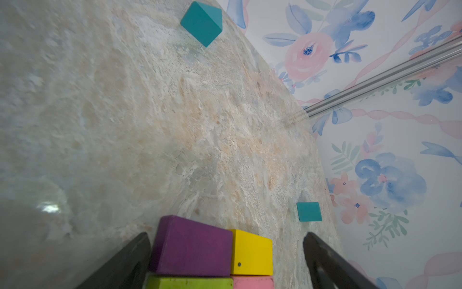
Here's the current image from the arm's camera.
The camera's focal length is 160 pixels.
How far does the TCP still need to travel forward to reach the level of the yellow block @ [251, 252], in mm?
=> 27 millimeters
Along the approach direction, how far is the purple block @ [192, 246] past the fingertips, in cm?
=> 0.5 centimeters
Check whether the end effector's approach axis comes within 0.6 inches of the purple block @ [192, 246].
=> no
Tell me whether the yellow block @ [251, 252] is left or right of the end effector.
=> right
